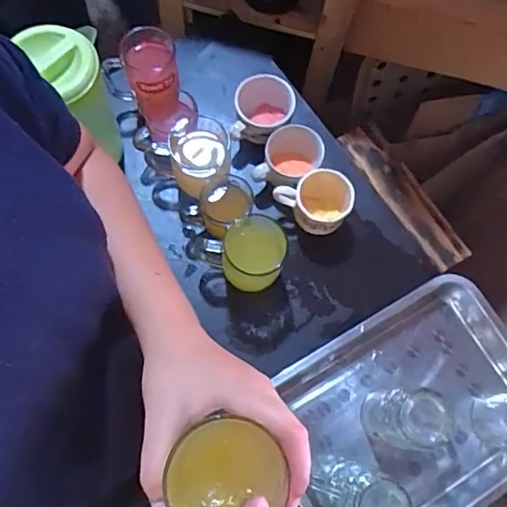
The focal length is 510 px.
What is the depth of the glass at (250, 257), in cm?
66.1
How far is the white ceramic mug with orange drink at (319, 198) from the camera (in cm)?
71.4
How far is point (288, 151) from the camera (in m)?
0.703
